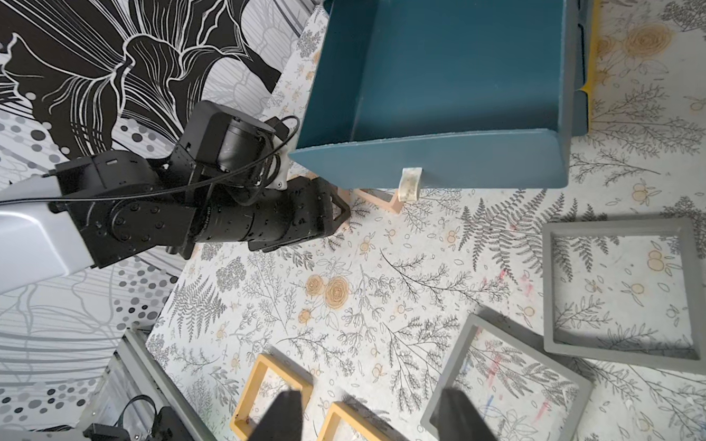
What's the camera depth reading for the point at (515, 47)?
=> around 10.0 inches
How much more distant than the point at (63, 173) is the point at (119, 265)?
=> around 16.2 inches
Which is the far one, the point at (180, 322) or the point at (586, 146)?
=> the point at (180, 322)
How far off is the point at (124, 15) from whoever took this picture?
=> around 22.6 inches
